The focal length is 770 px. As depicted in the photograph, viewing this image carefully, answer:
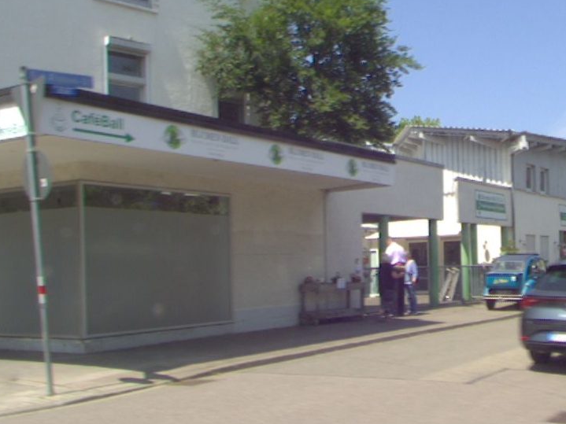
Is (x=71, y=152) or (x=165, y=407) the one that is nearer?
(x=165, y=407)

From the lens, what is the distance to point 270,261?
54.7 ft

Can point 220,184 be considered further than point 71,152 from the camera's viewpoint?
Yes

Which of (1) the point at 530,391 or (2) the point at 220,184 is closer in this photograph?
(1) the point at 530,391

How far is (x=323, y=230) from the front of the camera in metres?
18.2

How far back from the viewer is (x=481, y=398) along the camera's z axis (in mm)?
7939

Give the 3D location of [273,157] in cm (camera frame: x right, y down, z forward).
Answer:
(-12, -88, 1350)

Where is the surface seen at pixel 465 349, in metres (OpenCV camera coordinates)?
(3.01, 2.18, 12.38)

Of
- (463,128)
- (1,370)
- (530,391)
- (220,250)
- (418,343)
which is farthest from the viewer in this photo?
(463,128)

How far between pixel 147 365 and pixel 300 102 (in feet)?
36.1

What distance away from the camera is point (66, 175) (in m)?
13.4

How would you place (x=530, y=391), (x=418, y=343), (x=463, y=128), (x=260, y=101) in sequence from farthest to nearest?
1. (x=463, y=128)
2. (x=260, y=101)
3. (x=418, y=343)
4. (x=530, y=391)

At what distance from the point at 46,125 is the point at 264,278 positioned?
7.19 meters

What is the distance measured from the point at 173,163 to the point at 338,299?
6565 mm

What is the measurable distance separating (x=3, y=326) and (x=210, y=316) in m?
3.59

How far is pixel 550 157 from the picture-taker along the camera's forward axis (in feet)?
114

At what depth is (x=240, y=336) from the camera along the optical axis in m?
15.4

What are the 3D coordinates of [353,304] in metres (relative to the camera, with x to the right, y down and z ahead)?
(1.75, 2.21, 18.99)

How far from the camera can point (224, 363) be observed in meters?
11.6

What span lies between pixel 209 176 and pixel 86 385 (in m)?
5.79

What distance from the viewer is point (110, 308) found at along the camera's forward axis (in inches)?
529

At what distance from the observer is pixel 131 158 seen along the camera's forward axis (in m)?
12.9

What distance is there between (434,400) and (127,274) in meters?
7.19
